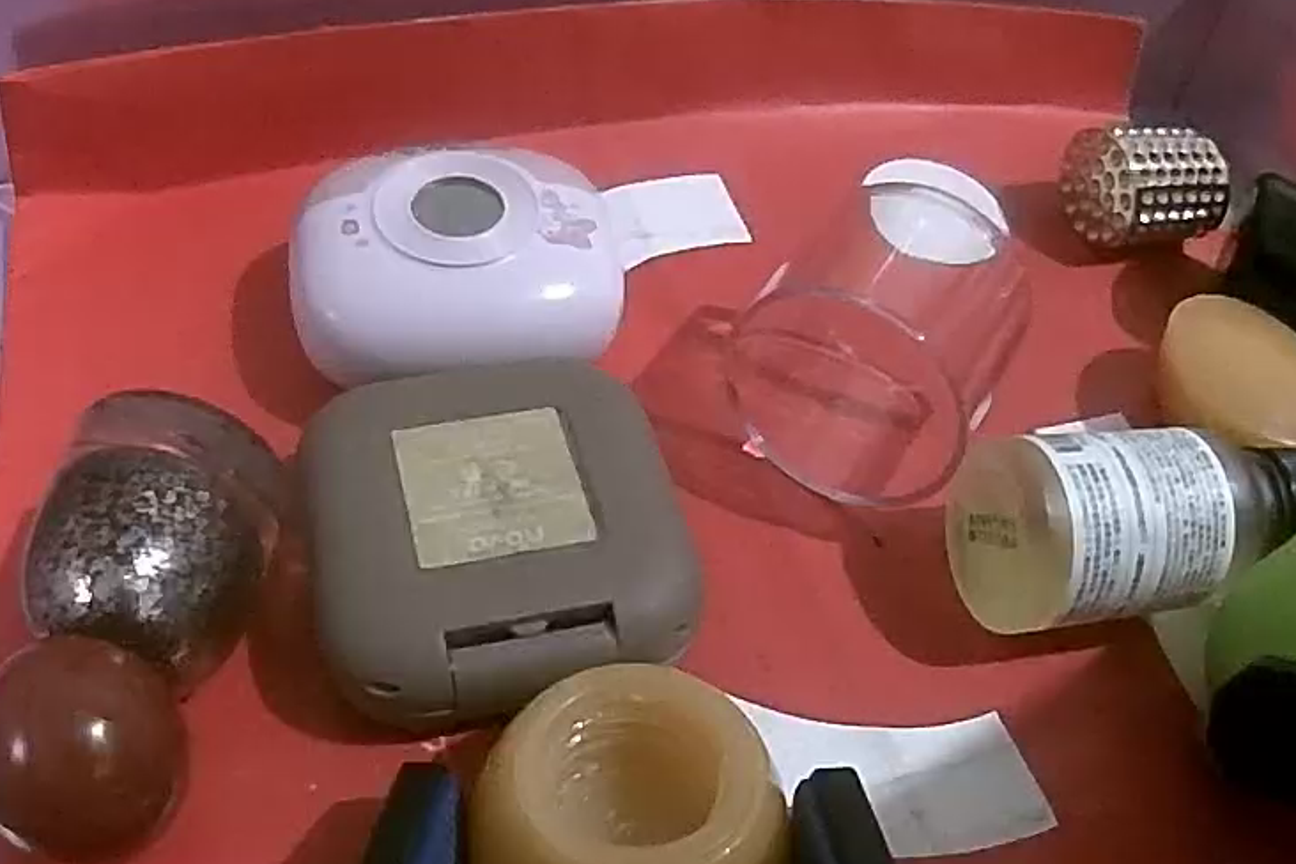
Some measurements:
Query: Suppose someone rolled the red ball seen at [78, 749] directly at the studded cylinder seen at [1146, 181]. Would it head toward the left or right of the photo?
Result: Right
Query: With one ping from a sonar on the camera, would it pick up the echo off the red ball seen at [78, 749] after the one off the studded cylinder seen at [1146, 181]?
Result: No
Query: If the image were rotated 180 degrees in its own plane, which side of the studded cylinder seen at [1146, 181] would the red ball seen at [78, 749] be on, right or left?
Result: Right
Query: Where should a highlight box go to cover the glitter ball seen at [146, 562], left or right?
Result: Left
